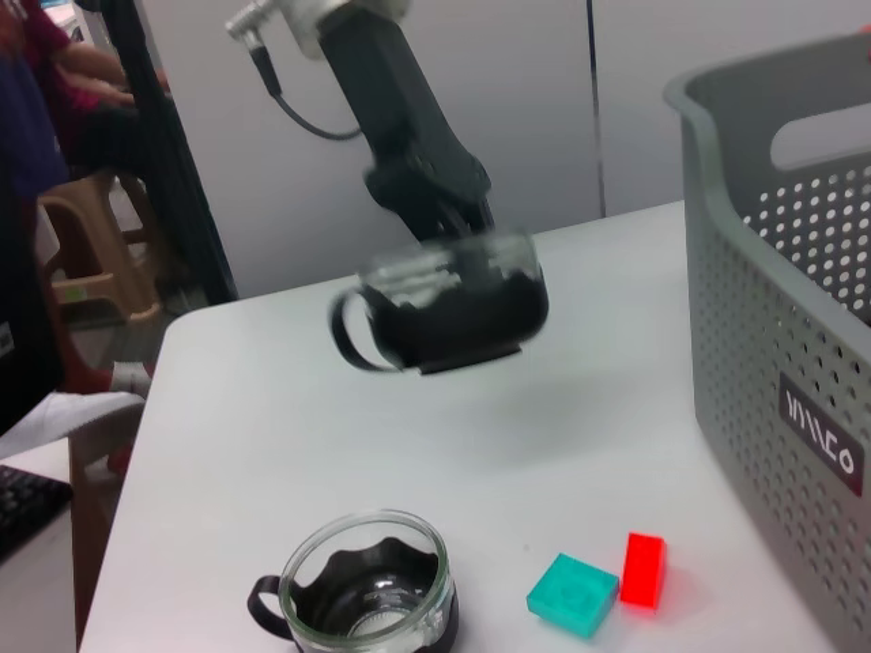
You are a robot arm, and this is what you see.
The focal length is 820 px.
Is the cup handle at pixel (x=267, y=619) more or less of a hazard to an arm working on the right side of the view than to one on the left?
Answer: less
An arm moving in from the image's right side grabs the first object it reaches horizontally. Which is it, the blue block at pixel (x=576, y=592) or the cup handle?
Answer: the blue block
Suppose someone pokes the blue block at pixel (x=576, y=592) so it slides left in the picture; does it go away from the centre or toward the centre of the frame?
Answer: toward the centre
